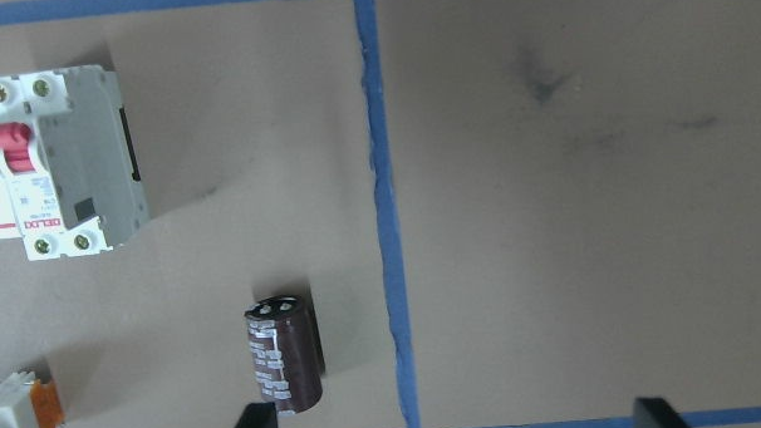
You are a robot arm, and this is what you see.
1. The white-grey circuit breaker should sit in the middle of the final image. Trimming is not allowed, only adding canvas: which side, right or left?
Left.
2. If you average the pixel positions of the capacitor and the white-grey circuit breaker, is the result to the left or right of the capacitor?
Left.
